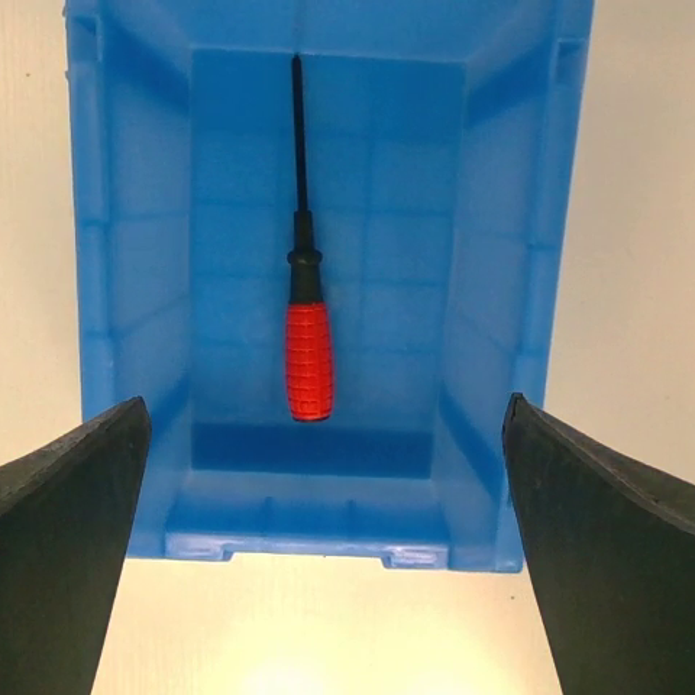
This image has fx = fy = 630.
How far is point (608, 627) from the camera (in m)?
0.09
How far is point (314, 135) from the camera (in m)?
0.29
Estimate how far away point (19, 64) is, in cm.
28.3
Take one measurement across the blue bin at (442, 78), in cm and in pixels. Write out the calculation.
Real span ≈ 15.0 cm
Edge pixels: (78, 285), (555, 285)
Span in pixels = 555 - 78 = 477 px
